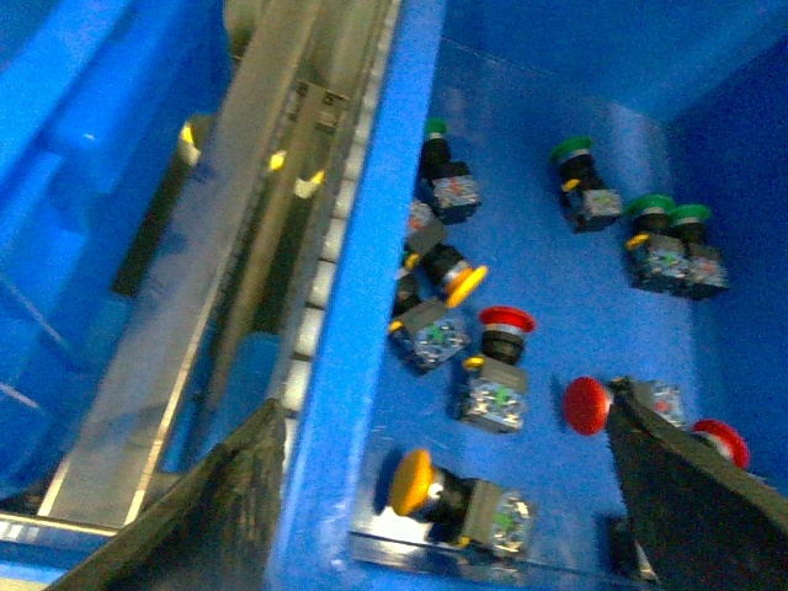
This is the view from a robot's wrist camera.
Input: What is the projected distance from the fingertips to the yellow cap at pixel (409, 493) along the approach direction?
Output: approx. 9.6 cm
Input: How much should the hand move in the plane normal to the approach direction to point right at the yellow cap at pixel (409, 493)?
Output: left by 0.1 cm and down by 14.6 cm
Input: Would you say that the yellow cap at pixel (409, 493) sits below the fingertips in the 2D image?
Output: yes
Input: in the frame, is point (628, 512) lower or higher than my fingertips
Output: lower
